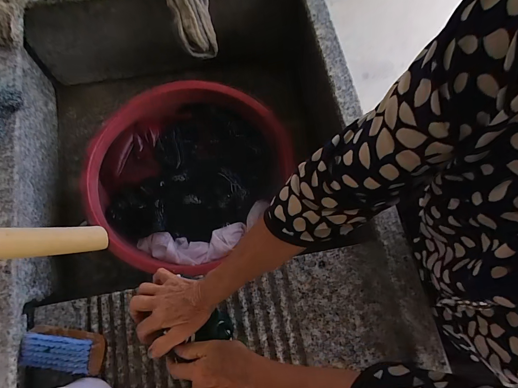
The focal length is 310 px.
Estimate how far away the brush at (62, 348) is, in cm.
45.3
